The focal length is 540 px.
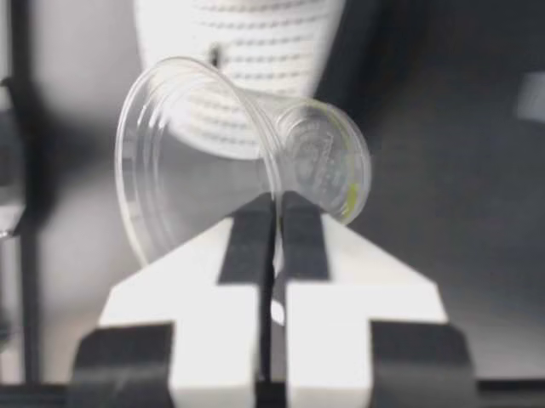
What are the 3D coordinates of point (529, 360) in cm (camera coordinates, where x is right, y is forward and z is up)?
(10.7, 22.4, -6.2)

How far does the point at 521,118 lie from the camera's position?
216 mm

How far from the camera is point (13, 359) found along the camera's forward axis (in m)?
0.809

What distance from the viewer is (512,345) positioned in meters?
0.229

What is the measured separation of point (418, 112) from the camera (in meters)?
0.251

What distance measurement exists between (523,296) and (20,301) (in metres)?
0.664

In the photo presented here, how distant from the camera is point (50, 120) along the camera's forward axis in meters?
0.591

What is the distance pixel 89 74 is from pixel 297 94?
1.000 feet

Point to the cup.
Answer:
[246, 154]

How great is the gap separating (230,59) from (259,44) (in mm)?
26

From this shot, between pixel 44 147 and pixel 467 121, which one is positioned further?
pixel 44 147

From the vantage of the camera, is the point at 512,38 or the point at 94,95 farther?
the point at 94,95

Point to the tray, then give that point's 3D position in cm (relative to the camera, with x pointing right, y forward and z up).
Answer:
(246, 25), at (-1.3, 29.1, 10.0)

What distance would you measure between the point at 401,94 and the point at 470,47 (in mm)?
39

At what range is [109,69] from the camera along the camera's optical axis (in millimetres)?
473

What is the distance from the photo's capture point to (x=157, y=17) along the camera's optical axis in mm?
351

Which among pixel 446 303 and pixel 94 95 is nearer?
pixel 446 303

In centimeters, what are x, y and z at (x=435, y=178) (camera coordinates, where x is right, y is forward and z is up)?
(7.6, 24.8, 1.5)

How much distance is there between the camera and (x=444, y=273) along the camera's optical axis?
0.249 meters
